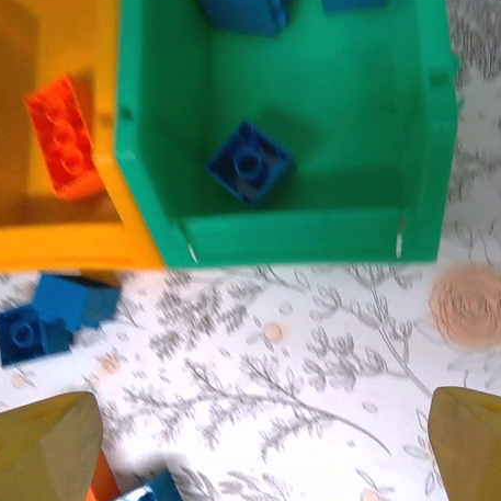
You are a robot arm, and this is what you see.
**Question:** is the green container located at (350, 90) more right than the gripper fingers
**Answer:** Yep

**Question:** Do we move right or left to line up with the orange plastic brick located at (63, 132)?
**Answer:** left

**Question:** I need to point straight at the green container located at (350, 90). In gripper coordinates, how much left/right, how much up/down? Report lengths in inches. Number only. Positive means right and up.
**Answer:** 1.8, 2.0

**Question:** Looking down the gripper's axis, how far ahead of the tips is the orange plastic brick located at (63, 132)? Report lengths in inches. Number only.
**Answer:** 6.8

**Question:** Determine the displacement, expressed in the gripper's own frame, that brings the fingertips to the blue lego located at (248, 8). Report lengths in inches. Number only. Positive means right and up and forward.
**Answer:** -0.2, 3.5, 6.8

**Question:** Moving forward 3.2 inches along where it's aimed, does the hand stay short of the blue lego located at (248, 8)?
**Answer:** Yep

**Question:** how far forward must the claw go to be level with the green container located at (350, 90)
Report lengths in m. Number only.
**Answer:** 0.163

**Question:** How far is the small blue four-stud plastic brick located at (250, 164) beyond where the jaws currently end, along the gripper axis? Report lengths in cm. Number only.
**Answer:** 13.6

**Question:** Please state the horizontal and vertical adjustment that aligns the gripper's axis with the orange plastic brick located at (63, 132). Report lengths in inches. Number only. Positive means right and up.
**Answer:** -4.3, 1.1

